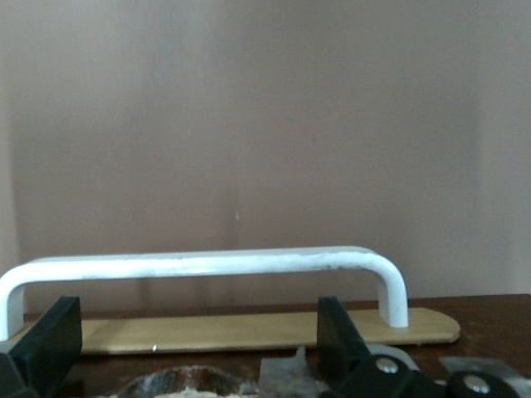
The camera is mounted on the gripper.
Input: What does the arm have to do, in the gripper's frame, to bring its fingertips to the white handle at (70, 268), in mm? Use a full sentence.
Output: From the current fingertip position, the white handle at (70, 268) is reached by moving 60 mm to the left, 14 mm up and 21 mm forward.
